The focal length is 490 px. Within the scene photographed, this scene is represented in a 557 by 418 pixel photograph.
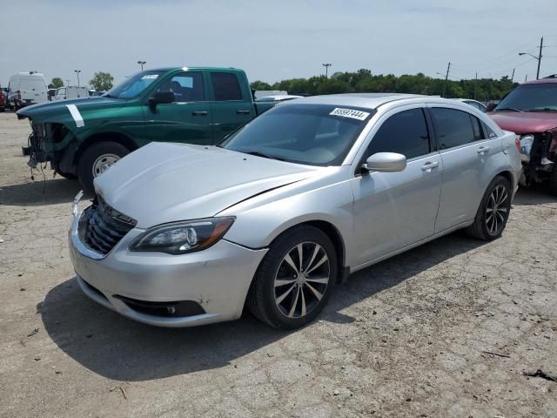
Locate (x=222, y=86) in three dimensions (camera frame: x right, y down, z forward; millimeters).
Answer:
(-926, -2017, 8016)

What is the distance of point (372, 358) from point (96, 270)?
1829 millimetres

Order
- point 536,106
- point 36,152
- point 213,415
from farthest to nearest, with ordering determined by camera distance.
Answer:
point 536,106, point 36,152, point 213,415

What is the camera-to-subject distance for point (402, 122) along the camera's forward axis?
13.7 feet

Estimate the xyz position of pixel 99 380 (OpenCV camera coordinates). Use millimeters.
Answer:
(-1036, 990, 2814)

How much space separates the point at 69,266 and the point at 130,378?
196cm

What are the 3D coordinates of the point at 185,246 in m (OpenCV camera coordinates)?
(-0.55, 0.22, 2.88)

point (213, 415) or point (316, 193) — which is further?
point (316, 193)

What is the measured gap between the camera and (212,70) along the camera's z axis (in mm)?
7934

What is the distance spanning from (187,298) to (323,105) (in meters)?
2.22

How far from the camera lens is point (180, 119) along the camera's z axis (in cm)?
752

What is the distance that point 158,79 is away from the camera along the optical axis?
746cm

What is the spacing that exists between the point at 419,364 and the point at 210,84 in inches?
238

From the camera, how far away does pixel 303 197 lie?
10.8 ft

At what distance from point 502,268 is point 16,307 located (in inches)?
165

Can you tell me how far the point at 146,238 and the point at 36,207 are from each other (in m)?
4.30

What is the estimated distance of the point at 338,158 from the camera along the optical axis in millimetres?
3678

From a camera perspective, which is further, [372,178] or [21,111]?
[21,111]

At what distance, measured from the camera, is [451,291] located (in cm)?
409

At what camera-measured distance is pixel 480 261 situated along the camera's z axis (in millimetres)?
4770

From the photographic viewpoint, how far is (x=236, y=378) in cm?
286

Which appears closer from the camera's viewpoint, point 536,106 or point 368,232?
point 368,232

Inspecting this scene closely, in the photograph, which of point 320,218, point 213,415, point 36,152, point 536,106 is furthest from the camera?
point 536,106
